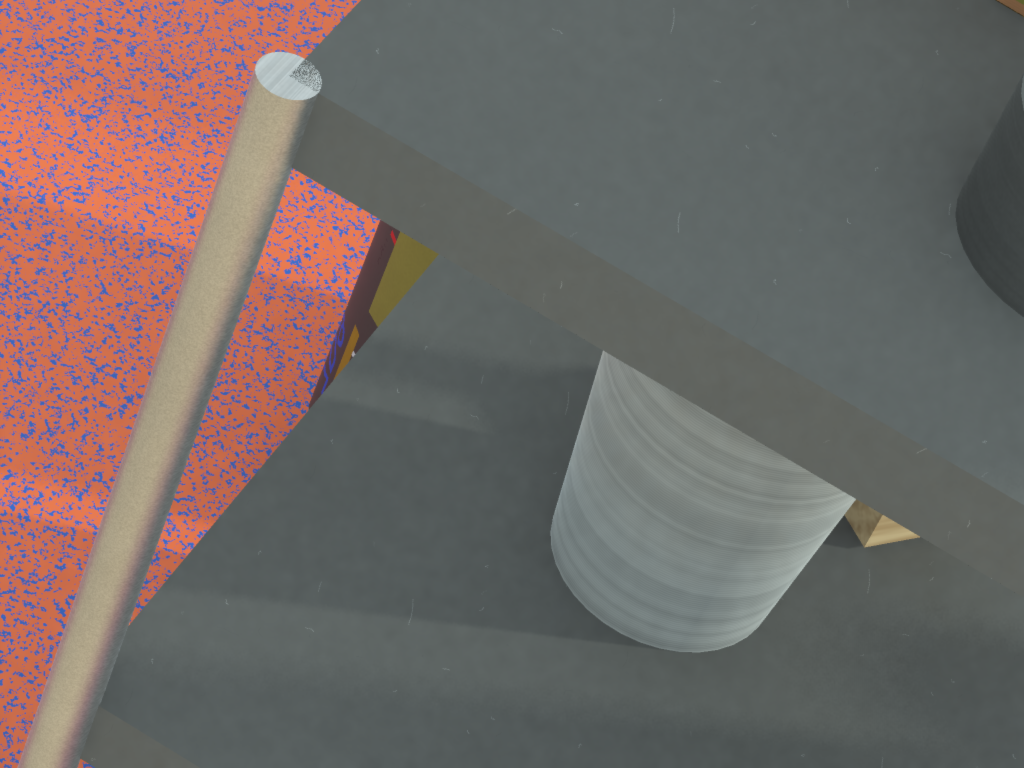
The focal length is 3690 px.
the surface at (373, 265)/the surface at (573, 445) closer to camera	The surface at (573, 445)
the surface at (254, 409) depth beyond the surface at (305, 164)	43.5 cm
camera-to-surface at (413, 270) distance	98.4 cm
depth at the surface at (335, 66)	62.0 cm
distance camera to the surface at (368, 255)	101.2 cm
